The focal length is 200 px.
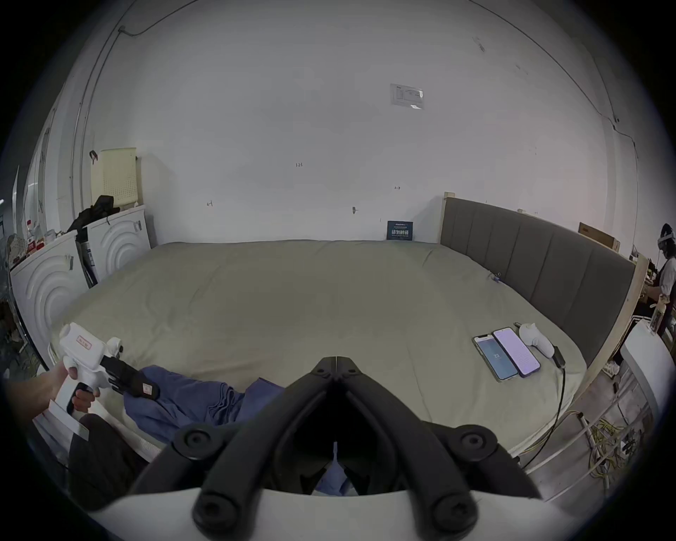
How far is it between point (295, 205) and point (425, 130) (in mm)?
969

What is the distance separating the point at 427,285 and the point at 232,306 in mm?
634

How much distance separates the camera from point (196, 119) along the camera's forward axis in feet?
2.858

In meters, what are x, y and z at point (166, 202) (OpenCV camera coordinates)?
(-1.293, -0.518, 1.087)

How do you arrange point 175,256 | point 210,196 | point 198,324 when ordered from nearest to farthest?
point 198,324 < point 175,256 < point 210,196

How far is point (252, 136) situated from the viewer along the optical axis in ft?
3.214

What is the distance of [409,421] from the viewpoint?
52 millimetres

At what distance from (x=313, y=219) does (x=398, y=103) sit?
3.091 feet

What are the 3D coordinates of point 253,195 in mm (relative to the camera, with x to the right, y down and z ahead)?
(-529, -476, 1133)

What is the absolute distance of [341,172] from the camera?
3.636ft

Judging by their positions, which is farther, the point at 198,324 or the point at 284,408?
the point at 198,324

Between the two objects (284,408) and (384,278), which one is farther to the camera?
(384,278)

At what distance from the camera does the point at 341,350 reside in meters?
0.405

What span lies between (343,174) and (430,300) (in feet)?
2.936

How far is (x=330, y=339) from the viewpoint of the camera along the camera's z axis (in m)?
0.435

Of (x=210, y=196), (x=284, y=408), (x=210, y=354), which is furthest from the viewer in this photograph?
(x=210, y=196)

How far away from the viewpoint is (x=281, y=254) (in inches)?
37.03

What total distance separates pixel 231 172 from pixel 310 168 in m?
0.509

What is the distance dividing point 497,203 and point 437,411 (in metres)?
1.603

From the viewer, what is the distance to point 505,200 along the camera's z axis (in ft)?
3.818

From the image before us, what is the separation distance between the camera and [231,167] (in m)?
1.049

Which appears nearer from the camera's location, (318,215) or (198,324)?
(198,324)

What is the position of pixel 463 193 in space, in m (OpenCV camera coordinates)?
(0.881, -0.540, 1.160)
